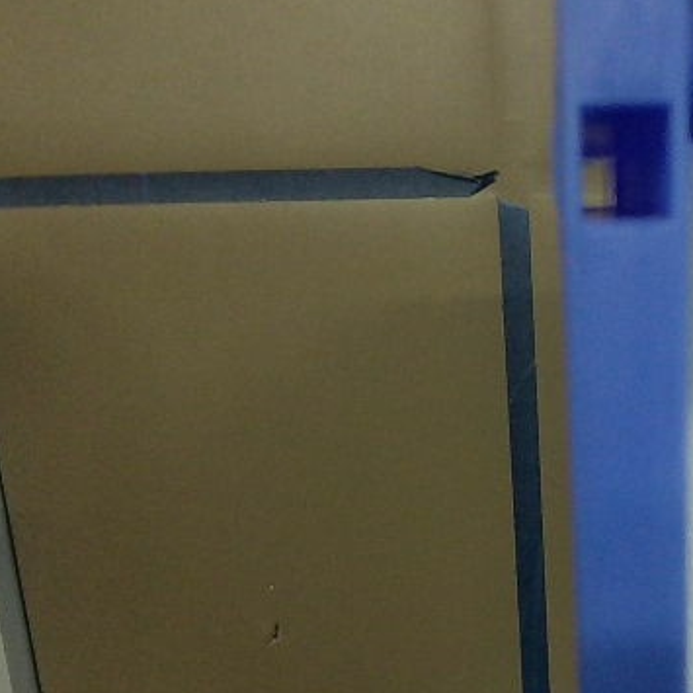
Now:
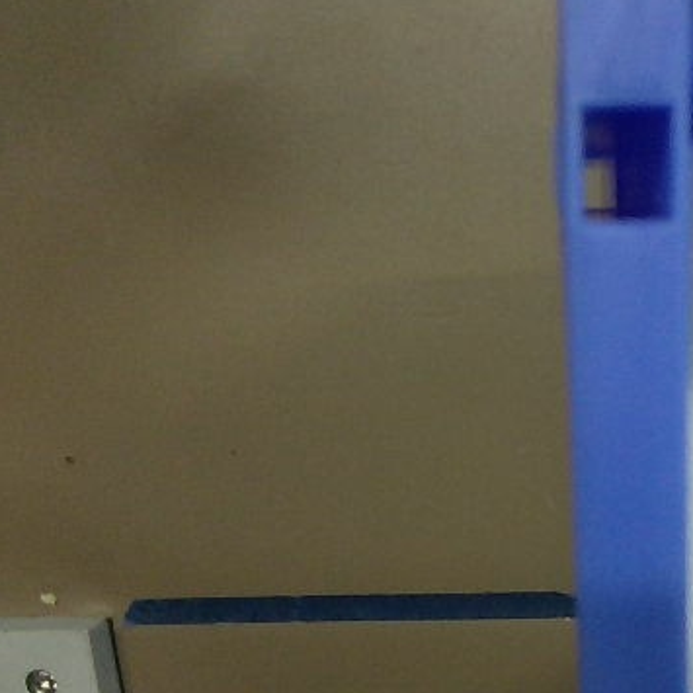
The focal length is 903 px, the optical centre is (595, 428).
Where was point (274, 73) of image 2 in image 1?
out of view
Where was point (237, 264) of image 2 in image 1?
out of view
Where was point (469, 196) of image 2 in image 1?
out of view
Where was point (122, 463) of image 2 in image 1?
out of view
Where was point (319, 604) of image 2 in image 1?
[163, 189]
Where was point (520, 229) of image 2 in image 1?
out of view
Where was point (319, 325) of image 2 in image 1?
out of view
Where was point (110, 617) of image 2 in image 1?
out of view
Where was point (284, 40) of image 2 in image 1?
out of view
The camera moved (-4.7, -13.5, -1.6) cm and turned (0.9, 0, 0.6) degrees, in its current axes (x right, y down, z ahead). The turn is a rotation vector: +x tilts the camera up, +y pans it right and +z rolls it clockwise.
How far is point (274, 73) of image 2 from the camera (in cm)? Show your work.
Same point in image 1: out of view, so can't triangulate
Depth by eye: about 28.0 cm
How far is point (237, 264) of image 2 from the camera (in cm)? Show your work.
Same point in image 1: out of view, so can't triangulate
Depth by eye: about 29.2 cm
